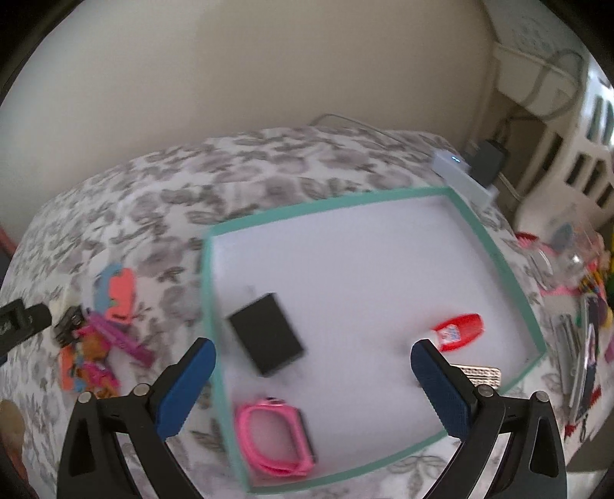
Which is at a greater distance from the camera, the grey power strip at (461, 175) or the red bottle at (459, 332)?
grey power strip
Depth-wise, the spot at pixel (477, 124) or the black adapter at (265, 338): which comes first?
black adapter at (265, 338)
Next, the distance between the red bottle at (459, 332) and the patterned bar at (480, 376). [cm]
4.6
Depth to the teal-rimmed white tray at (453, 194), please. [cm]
24.8
